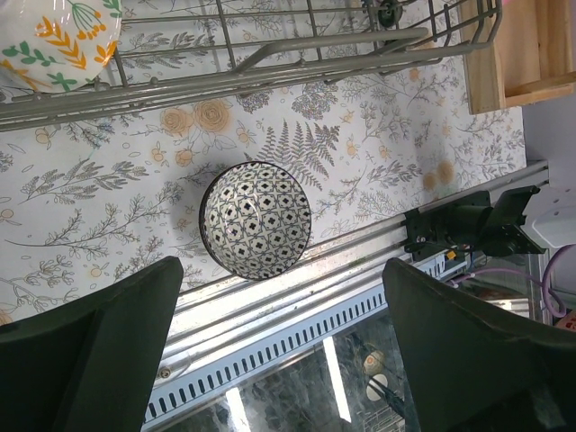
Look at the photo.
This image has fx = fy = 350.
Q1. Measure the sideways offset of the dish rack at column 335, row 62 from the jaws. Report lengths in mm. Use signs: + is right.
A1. 40

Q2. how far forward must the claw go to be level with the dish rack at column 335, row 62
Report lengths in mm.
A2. 189

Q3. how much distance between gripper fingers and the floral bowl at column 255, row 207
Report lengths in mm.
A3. 191

